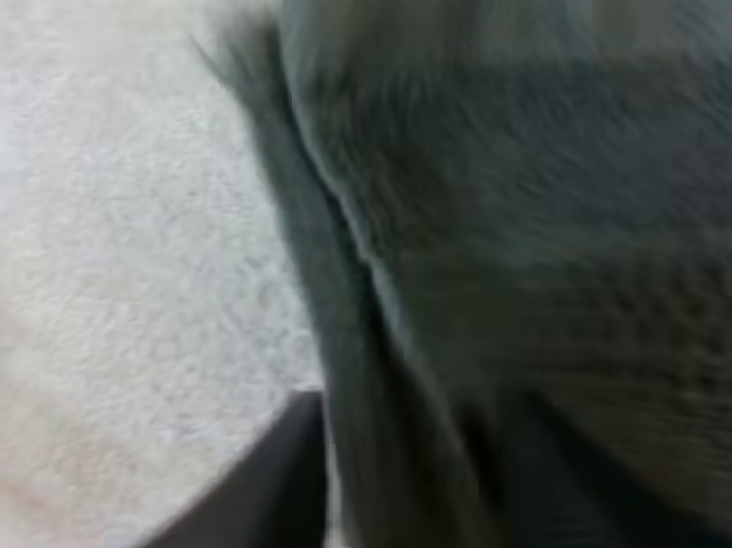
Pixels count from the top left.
### What's the depth to the spot at (660, 81)?
Approximately 12.3 cm.

### How much distance separates the camera from the spot at (220, 111)?
Estimated at 23.7 cm.

### What's the distance to the spot at (494, 180) from the camera position?
Looks like 13.9 cm.

### Who's closer to the camera, the spot at (181, 196) or the spot at (263, 61)?
The spot at (263, 61) sits closer.

### Compute the norm of the vector from the spot at (494, 180) to the spot at (97, 394).
About 21.9 cm.

